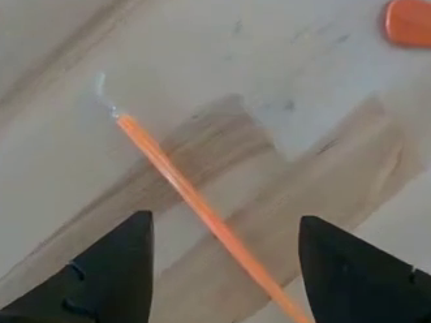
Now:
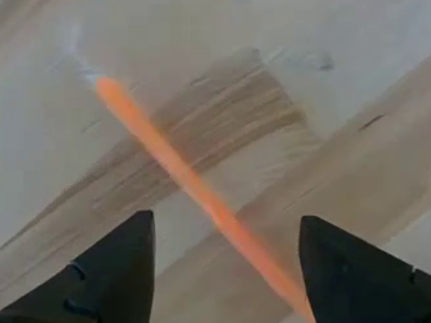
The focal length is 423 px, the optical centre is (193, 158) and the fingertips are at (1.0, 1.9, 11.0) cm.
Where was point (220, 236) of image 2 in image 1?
[214, 238]
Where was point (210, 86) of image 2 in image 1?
[203, 121]
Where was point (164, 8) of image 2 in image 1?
[170, 63]
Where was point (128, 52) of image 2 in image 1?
[142, 95]
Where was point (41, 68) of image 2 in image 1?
[74, 107]
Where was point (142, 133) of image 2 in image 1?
[153, 155]
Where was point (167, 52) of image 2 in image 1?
[171, 95]
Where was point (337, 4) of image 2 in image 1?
[296, 62]
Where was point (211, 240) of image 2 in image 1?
[206, 242]
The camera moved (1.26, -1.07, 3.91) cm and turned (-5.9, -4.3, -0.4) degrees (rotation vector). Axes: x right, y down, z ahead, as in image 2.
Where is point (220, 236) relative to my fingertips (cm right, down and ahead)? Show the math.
Same point in image 1: (214, 238)
Lens distortion: small
Without the rotation = (214, 238) rotated by (5.9, 4.3, 0.4) degrees = (245, 194)
Disparity in y = 194 - 236 = -42 px
Pixels from centre = 194 - 158 = 36 px
Depth = (focal length · move down - pixels from centre · move ahead) / disparity = (423 · (-1.07) - 36 · 3.91) / (-42) = (-452.61 - 140.76) / (-42) = -593.37 / (-42) = 14.1 cm
Right of the camera = (x - centre x) · depth / focal length = (220 - 193) · 14.1 / 423 = 0.9 cm
Down from the camera = (y - centre y) · depth / focal length = (236 - 158) · 14.1 / 423 = 2.6 cm
From the fingertips = (right, down, depth) - fingertips = (0.9, 2.6, 14.1) - (1.0, 1.9, 11.0) = (-0.1, 0.7, 3.1) cm
Between the fingers? no
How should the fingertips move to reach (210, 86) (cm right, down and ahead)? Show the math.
Same point in image 1: (203, 121)
Lens distortion: small
Without the rotation = (203, 121) rotated by (5.9, 4.3, 0.4) degrees = (236, 76)
Disparity in x = 236 - 210 = 26 px
Pixels from centre = 236 - 193 = 43 px
Depth = (focal length · move right - pixels from centre · move ahead) / disparity = (423 · 1.26 - 43 · 3.91) / 26 = (532.98 - 168.13) / 26 = 364.85 / 26 = 14.0 cm
Right of the camera = (x - centre x) · depth / focal length = (210 - 193) · 14.0 / 423 = 0.6 cm
Down from the camera = (y - centre y) · depth / focal length = (86 - 158) · 14.0 / 423 = -2.4 cm
From the fingertips = (right, down, depth) - fingertips = (0.6, -2.4, 14.0) - (1.0, 1.9, 11.0) = (-0.4, -4.3, 3.0) cm
Between the fingers? no
